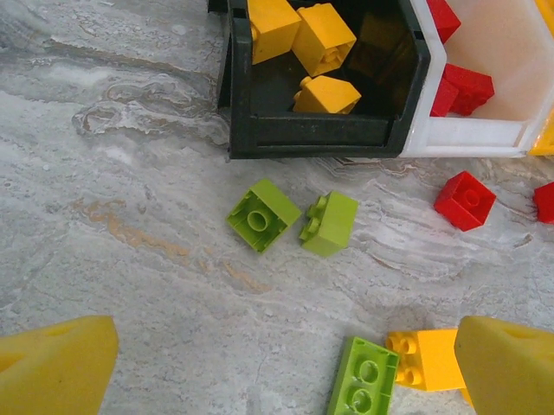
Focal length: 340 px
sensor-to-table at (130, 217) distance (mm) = 201
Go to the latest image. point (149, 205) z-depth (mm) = 207
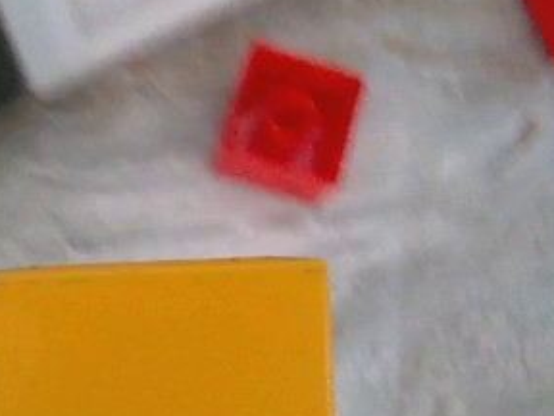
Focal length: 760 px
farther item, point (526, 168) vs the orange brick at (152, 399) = point (526, 168)
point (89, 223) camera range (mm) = 199
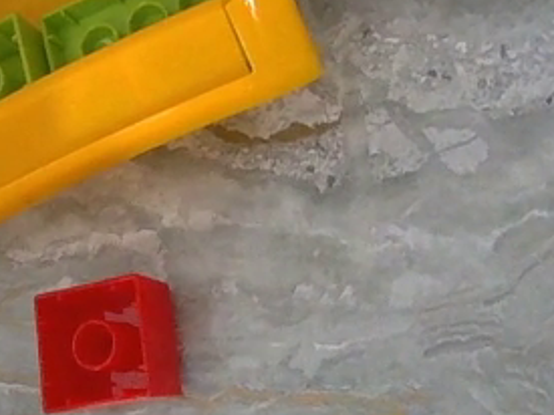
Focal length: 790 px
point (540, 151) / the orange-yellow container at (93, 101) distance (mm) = 112
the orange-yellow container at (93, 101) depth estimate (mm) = 195
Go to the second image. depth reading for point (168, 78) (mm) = 215
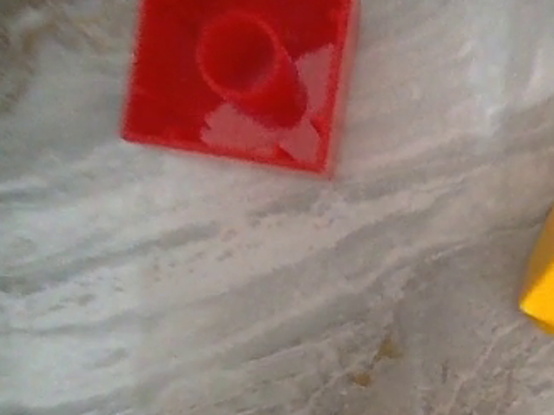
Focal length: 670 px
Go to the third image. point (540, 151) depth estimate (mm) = 200
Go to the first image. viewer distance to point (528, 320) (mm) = 254
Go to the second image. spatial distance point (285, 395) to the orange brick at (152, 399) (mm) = 11
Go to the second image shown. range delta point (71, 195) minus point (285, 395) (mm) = 139
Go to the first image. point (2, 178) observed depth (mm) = 190
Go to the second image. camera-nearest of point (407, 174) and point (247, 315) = point (247, 315)
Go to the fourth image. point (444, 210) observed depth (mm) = 121
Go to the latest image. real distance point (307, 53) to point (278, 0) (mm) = 13
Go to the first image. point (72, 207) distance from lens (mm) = 195
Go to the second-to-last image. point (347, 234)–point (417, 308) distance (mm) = 27
